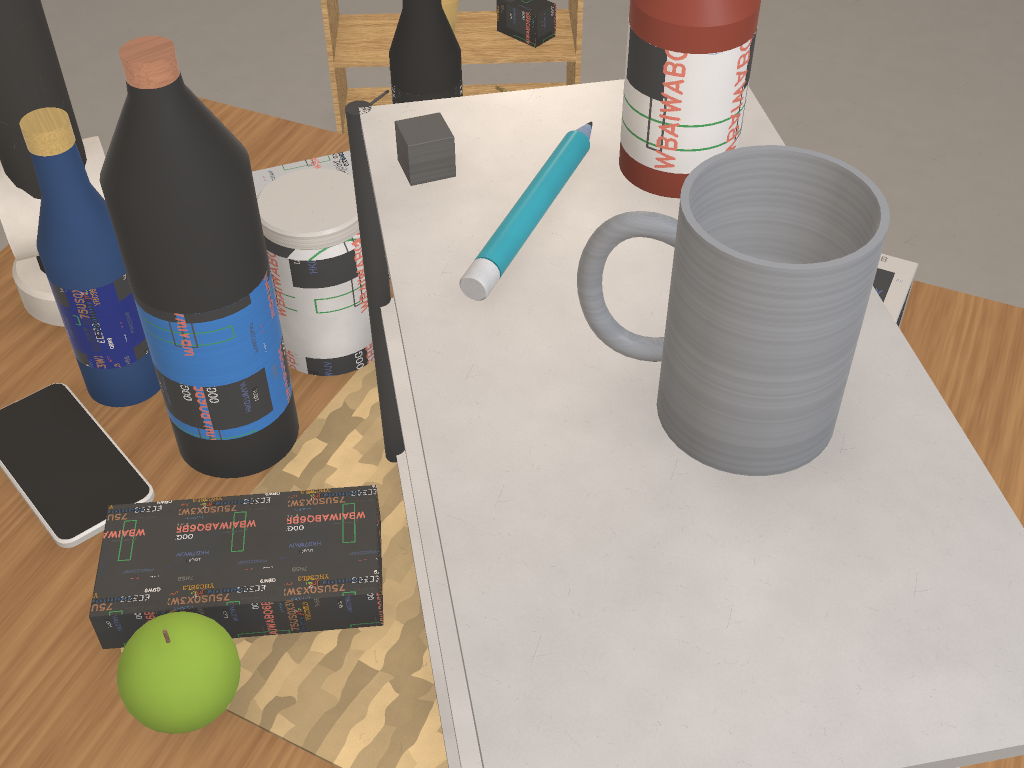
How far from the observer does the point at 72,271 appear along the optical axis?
2.688ft

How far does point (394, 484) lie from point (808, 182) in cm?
46.3

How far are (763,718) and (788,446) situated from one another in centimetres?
11.1

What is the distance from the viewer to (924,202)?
2.624 m

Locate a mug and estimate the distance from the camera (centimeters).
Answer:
(748,314), 42.4 centimeters

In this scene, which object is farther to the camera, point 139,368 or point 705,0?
point 139,368

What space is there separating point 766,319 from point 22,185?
665 mm

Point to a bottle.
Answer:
(198, 269)

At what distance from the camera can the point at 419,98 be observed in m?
1.007

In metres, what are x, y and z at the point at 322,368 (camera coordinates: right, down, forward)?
(-0.143, -0.012, 0.917)

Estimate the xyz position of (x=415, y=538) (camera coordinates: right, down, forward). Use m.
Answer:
(-0.064, 0.103, 0.810)

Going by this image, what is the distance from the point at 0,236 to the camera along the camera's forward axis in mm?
2554

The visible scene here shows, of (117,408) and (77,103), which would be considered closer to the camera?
(117,408)

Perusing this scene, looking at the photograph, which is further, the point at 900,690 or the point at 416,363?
the point at 416,363

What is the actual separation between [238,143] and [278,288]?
16.3 centimetres

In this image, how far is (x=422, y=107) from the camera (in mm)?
671

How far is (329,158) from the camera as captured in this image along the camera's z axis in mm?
1083

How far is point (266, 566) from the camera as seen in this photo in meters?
0.759

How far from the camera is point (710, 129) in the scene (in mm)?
583
